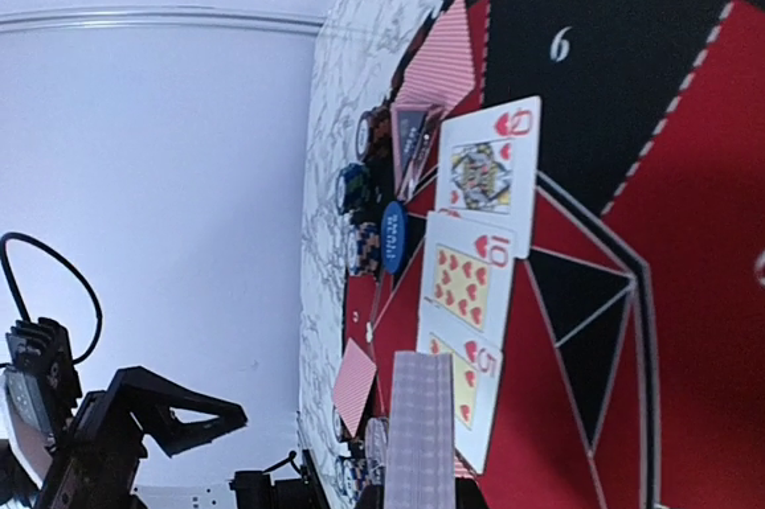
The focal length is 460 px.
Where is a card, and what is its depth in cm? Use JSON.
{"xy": [469, 261], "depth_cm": 21.1}
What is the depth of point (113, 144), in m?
0.651
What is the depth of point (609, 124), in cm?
12.8
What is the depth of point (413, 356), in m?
0.113
